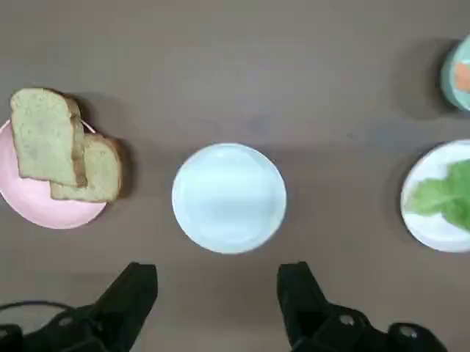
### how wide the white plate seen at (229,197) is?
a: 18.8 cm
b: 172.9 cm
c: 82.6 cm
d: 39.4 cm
a

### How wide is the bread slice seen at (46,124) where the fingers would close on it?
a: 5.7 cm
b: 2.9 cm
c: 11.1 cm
c

